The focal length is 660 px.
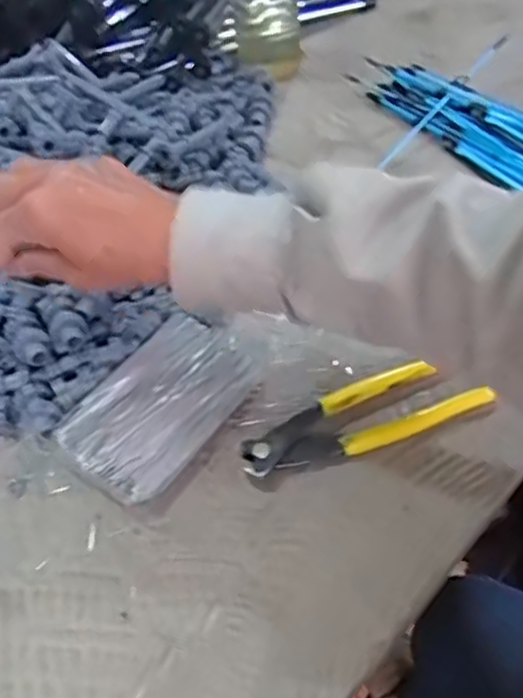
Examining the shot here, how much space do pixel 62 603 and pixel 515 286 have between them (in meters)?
0.288

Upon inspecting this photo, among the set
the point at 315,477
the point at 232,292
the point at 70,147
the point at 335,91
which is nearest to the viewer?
the point at 232,292

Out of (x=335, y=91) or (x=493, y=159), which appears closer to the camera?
(x=493, y=159)

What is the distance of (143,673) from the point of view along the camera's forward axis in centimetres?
33.4

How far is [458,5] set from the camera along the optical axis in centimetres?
76.8

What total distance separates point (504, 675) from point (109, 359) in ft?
1.265

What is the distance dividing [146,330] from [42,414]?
89 mm

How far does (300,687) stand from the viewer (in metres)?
0.323

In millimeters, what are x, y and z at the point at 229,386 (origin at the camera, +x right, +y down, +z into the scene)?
(-22, 25, 446)

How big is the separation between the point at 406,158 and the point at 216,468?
1.099ft

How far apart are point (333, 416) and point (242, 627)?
0.139 m

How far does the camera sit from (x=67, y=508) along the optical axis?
40.3 centimetres

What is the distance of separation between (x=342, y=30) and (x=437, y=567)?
1.995ft

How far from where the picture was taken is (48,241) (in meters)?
0.349

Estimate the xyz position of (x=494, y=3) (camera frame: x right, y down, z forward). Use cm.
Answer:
(26.1, -38.7, 75.7)

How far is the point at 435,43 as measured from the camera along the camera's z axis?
735 mm

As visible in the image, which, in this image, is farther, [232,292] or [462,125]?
[462,125]

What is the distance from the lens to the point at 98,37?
26.41 inches

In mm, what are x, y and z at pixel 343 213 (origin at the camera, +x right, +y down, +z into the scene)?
(39, -64, 316)

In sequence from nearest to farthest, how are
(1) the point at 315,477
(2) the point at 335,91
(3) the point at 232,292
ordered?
(3) the point at 232,292, (1) the point at 315,477, (2) the point at 335,91

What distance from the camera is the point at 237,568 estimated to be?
36.7 cm

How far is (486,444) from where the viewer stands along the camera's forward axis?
39.9cm

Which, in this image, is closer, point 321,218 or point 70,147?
point 321,218
